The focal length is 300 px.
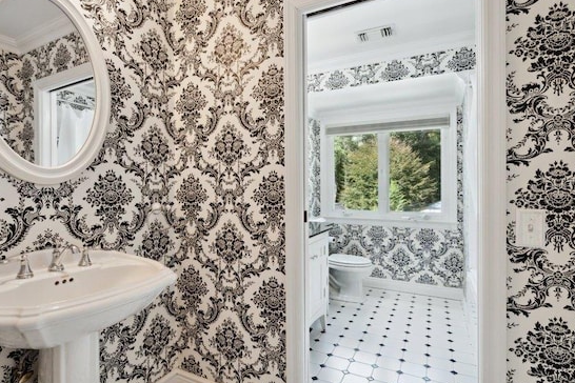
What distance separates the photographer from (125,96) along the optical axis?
1.61 meters

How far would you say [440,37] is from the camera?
2977 mm

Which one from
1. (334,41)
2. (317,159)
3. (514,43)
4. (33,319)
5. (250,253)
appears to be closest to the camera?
(33,319)

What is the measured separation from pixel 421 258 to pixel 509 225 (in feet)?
8.69

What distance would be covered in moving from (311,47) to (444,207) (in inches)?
94.1

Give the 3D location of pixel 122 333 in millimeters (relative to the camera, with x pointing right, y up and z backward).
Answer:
(-876, -752, -1560)

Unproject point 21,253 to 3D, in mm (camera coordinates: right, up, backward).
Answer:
(-1102, -255, -1205)

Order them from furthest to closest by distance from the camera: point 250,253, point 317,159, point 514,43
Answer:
1. point 317,159
2. point 250,253
3. point 514,43

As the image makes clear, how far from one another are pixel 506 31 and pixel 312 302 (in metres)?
2.08

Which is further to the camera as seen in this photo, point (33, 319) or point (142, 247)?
point (142, 247)

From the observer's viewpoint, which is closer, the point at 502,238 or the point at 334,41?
the point at 502,238

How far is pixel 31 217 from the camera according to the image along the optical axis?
4.06 ft

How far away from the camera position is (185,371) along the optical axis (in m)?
1.84

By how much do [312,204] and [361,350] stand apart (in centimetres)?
222

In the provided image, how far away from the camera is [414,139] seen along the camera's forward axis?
380 centimetres

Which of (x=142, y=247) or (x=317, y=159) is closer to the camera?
(x=142, y=247)

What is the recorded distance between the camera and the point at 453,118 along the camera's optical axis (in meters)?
3.51

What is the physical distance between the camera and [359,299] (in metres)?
3.38

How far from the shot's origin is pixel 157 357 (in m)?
1.74

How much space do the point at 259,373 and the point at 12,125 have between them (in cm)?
164

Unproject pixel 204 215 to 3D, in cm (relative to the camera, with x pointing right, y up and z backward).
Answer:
(-50, -14, -178)

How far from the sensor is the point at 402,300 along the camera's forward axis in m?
3.44

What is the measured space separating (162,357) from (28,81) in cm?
160
